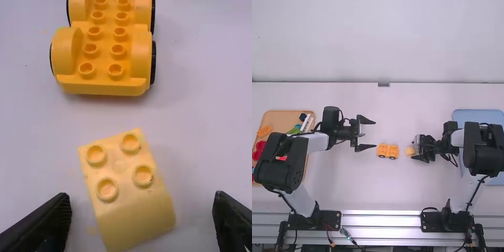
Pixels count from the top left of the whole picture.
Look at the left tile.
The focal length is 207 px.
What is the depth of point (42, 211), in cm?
7.3
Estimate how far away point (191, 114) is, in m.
0.131
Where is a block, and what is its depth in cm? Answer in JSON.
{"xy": [119, 167], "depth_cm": 9.0}
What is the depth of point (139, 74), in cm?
11.6
